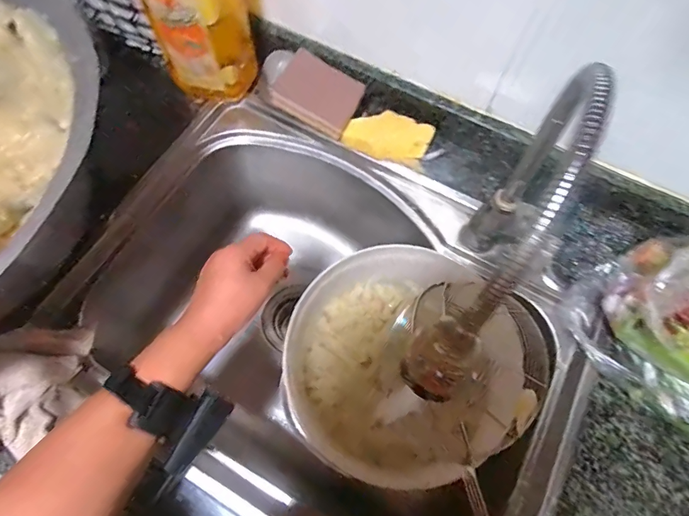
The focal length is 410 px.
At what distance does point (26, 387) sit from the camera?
399mm

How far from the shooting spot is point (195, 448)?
353 mm

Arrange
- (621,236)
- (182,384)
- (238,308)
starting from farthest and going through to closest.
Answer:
1. (621,236)
2. (238,308)
3. (182,384)

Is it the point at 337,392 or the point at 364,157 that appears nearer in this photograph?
the point at 337,392

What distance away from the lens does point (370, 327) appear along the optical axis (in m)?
0.508

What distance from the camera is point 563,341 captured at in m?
0.462

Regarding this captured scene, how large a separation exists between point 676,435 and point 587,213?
0.246m

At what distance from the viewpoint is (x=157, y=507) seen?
372mm

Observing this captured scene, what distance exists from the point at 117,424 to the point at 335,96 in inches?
16.63

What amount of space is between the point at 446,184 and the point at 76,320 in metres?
0.478

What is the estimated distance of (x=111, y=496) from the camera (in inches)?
11.47

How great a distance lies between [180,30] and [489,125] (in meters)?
0.379

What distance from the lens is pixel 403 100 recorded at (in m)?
0.533

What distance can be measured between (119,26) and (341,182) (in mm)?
386

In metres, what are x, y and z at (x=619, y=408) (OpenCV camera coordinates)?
(0.286, 0.156, 0.425)

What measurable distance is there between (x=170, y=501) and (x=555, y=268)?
0.473m

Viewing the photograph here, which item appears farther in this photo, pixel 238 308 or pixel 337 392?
pixel 337 392

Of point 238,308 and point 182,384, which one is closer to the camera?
point 182,384

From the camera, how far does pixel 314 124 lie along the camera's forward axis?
53.3cm

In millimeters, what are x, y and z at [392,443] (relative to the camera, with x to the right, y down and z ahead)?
(51, 198, 436)

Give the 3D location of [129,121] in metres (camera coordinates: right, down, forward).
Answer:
(-0.335, -0.213, 0.638)

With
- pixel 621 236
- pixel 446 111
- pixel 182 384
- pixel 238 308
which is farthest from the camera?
pixel 446 111

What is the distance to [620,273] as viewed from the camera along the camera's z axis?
441 mm
